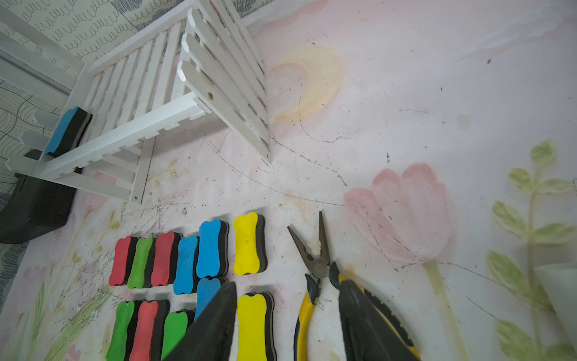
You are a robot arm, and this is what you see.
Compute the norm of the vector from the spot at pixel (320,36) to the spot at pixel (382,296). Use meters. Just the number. 0.387
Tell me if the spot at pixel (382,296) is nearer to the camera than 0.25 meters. yes
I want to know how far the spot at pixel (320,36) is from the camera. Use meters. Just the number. 0.367
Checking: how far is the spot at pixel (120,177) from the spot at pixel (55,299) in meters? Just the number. 0.269
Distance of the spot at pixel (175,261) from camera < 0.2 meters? no
